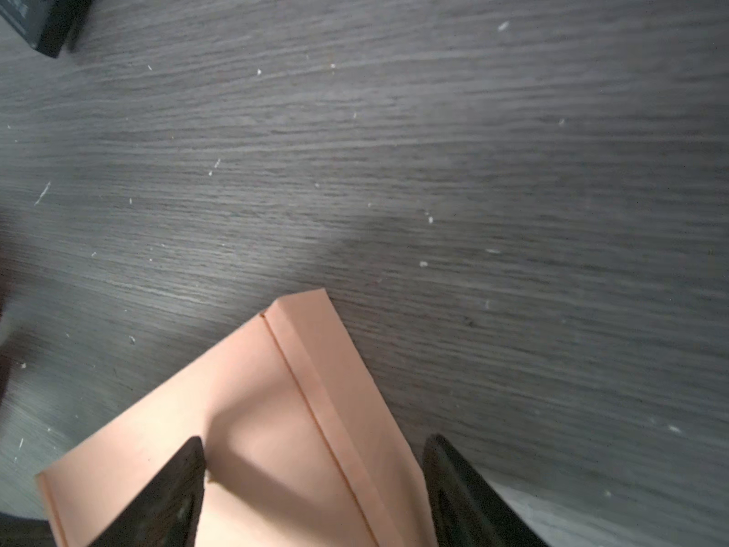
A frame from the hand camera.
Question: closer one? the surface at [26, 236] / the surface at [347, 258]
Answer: the surface at [347, 258]

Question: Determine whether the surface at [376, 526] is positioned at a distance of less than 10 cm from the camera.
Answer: yes

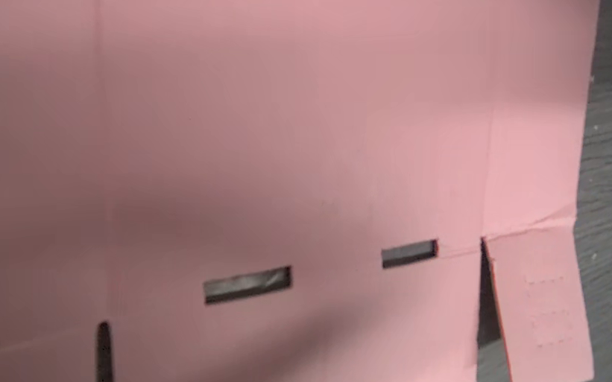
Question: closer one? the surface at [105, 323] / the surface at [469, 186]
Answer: the surface at [105, 323]

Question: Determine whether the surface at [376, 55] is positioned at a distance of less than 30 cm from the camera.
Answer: yes

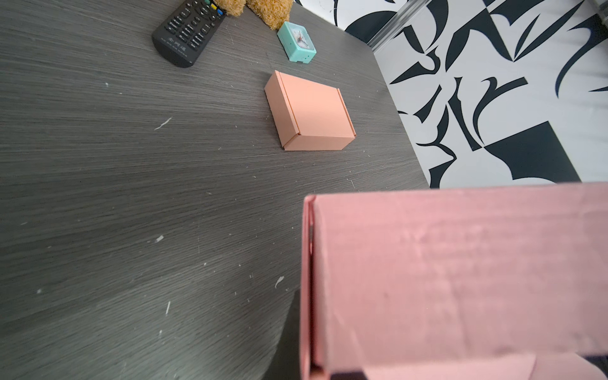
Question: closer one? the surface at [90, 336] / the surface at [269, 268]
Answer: the surface at [90, 336]

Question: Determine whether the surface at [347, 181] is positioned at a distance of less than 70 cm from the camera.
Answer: yes

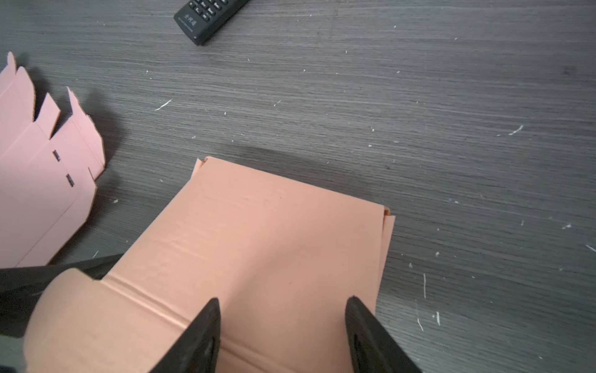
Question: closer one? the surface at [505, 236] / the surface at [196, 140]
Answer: the surface at [505, 236]

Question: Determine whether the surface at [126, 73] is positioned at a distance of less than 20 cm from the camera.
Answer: no

